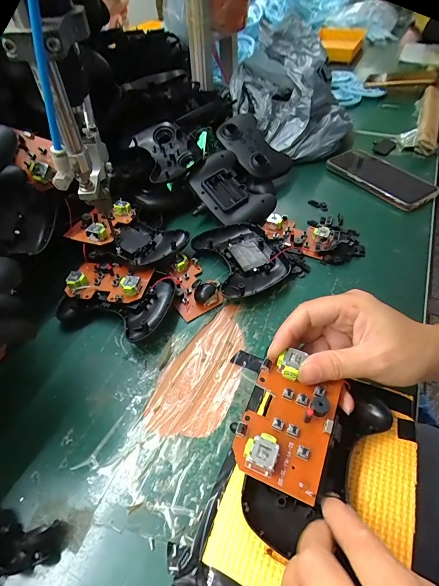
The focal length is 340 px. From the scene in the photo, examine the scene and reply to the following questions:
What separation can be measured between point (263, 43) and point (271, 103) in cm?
11.9

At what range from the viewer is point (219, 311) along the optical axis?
37.4 centimetres

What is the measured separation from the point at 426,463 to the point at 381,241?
0.255m

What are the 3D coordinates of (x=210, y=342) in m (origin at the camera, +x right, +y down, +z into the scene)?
(-0.010, 0.051, 0.346)

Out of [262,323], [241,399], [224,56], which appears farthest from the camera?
[224,56]

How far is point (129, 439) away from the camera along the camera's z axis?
281 millimetres

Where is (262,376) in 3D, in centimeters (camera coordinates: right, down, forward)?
(3.1, 6.1, 24.4)

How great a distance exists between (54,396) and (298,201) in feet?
1.338

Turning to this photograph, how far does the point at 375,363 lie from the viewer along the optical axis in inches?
8.79

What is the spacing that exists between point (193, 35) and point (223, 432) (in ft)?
2.030

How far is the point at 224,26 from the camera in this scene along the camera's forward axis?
0.567 m

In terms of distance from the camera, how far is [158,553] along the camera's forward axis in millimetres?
228

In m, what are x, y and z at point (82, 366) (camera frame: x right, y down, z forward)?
(-0.136, 0.073, 0.333)

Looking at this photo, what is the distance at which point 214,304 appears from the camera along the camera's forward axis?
37.4 centimetres

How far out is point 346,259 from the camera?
0.416 metres

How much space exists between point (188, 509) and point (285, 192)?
43.1 cm

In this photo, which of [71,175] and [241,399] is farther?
[241,399]

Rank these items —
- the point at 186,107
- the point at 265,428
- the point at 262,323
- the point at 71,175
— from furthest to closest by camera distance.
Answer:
the point at 186,107
the point at 262,323
the point at 265,428
the point at 71,175

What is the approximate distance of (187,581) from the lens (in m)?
0.211

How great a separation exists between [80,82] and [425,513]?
0.468 m

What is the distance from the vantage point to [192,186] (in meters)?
0.471

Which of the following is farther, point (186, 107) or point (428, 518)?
point (186, 107)

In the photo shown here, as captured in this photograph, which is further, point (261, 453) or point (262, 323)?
point (262, 323)
